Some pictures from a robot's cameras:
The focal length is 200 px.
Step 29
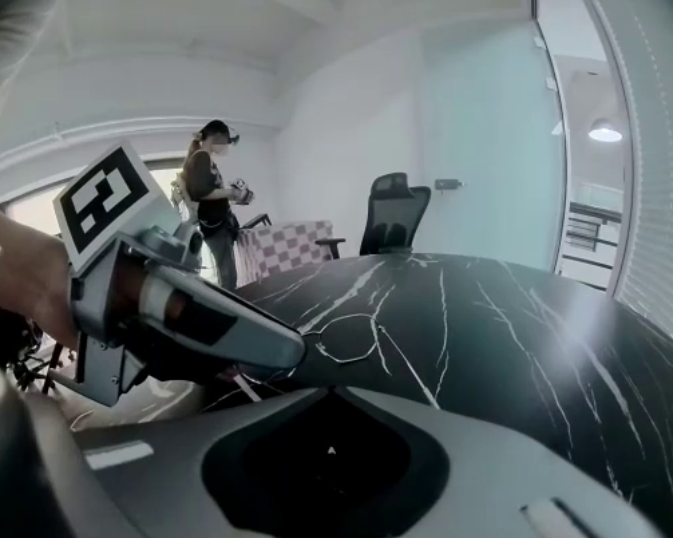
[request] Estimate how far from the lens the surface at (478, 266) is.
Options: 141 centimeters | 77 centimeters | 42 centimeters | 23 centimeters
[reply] 42 centimeters
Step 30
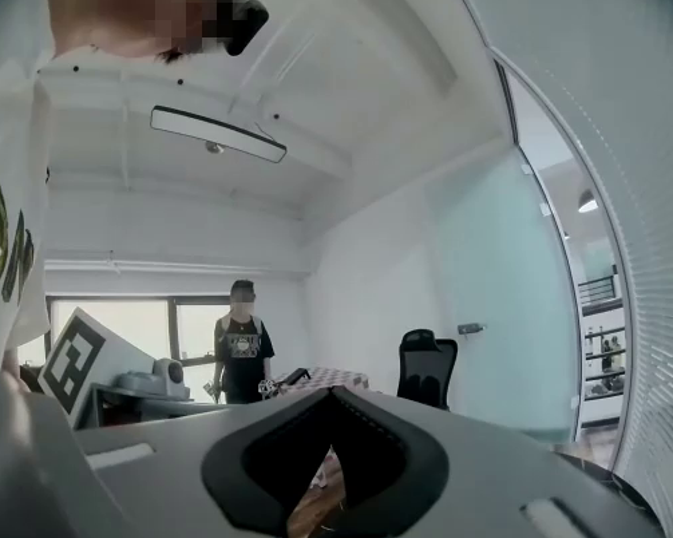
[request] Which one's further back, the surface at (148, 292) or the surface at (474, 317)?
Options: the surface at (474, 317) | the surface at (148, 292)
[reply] the surface at (148, 292)
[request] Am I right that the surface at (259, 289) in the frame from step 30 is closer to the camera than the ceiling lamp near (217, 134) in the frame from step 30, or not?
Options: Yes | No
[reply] No
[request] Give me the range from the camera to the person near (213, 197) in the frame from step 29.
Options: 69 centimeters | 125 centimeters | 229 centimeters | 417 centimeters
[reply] 125 centimeters
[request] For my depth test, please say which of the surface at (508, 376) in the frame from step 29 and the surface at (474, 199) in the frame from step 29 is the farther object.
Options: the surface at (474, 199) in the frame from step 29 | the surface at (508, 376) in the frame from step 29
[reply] the surface at (474, 199) in the frame from step 29
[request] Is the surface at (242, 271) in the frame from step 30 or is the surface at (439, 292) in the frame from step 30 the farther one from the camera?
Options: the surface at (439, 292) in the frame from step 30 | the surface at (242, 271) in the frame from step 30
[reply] the surface at (242, 271) in the frame from step 30
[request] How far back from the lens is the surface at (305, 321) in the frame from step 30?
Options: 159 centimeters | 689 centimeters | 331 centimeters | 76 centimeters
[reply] 331 centimeters
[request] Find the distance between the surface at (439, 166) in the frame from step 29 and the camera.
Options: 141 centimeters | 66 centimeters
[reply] 141 centimeters
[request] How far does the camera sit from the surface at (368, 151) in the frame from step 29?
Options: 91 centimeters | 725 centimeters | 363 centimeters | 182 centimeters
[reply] 182 centimeters
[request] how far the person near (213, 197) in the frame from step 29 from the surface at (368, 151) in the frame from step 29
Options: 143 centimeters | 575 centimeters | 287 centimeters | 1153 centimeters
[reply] 143 centimeters
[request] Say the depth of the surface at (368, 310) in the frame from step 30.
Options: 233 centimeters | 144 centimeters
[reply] 233 centimeters
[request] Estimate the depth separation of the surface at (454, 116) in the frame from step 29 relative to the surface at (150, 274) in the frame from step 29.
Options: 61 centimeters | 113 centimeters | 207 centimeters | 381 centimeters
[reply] 113 centimeters
